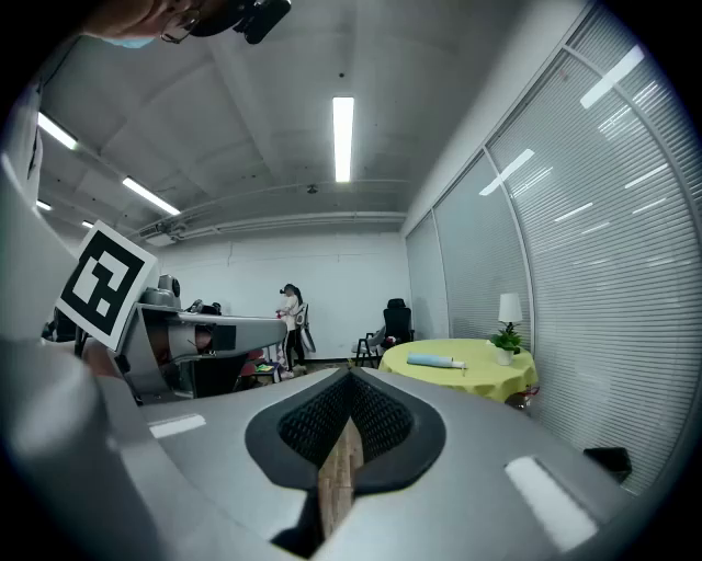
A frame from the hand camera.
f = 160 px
Prompt: At what distance from the camera does the table at column 472, row 371 appear, in meters?
Response: around 0.66 m

Prompt: How far does the camera sit from the spot at column 280, row 252, in meters?
Response: around 3.34 m

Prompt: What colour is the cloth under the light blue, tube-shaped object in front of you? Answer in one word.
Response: Yellow

Prompt: Compute the norm of the vector from the table at column 472, row 371 to the umbrella at column 437, row 359. Report lengths in meters.
Response: around 0.20 m

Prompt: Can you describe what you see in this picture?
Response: Your gripper points into a white-walled office-like room with a round covered table holding a few items, a cluttered desk on the left, a person standing near the back wall and large windows with blinds on the right.

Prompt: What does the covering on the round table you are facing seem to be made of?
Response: It seems to be made of fabric.

